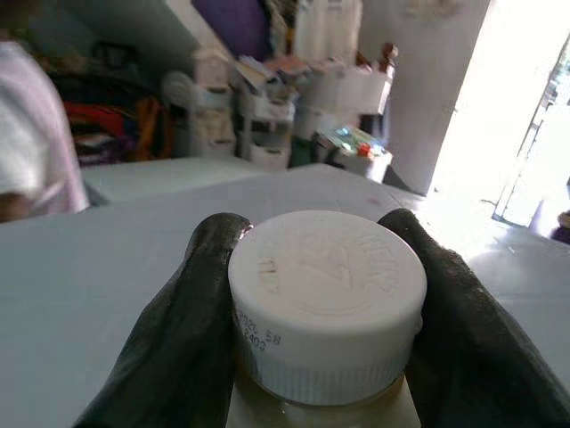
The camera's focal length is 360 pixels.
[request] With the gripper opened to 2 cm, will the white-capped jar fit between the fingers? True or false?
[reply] false
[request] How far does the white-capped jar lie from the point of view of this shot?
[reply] about 5.9 cm
